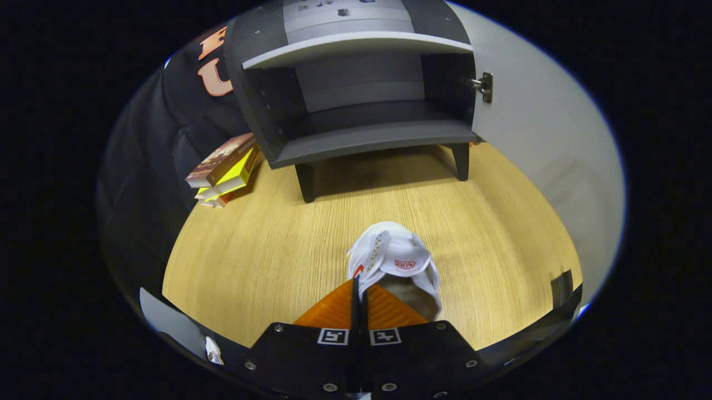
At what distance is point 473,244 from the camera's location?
0.244m

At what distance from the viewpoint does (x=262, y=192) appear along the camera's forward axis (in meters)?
0.417

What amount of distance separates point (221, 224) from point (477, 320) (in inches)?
22.28

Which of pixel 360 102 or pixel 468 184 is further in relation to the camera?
pixel 360 102

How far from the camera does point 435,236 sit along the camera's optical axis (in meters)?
0.267

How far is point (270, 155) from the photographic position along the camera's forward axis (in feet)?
0.819

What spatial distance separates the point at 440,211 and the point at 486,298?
0.612 feet

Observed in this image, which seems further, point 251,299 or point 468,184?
point 468,184

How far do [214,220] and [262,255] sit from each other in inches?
9.50

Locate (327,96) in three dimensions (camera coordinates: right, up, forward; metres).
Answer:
(-0.097, 0.366, 0.429)

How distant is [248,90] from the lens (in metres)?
0.162

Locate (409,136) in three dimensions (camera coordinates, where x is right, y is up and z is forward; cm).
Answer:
(7.5, 12.7, 26.0)

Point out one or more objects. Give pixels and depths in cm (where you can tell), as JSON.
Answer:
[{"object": "white shoe", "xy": [396, 261]}, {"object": "wooden floor", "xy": [267, 250], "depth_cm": 29.4}, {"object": "grey shoe cabinet", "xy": [356, 133], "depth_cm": 29.0}]

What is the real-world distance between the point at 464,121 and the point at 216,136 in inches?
39.92

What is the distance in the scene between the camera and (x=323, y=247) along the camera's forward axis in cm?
28.6

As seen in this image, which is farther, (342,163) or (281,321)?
(342,163)

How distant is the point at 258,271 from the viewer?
0.264 metres

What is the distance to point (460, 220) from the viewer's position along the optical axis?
0.279 meters
